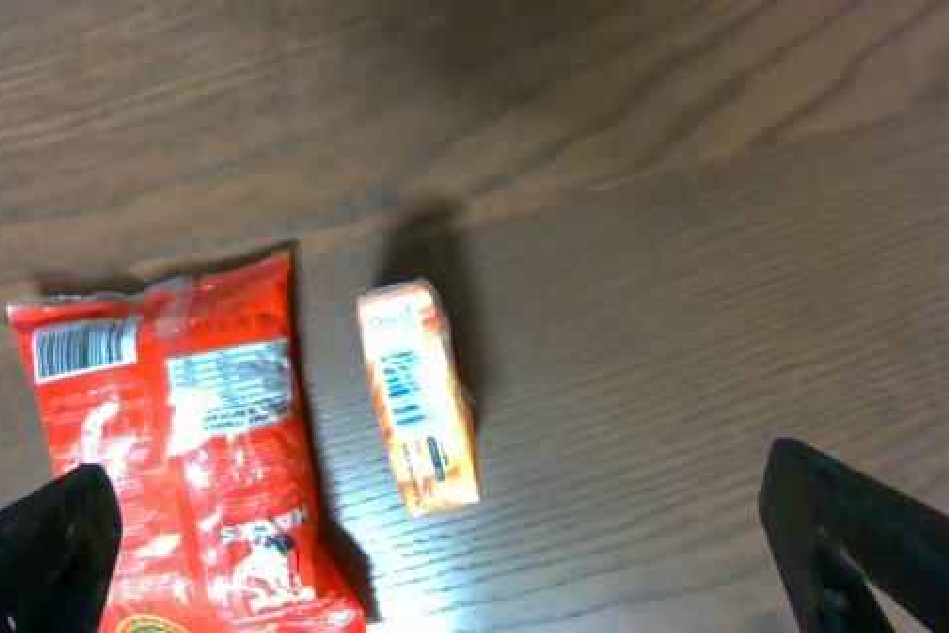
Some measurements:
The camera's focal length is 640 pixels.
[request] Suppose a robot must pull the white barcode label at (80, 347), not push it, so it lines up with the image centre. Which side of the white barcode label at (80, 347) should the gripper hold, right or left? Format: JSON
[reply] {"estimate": "right"}
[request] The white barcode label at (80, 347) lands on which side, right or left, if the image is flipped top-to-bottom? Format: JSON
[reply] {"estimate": "left"}
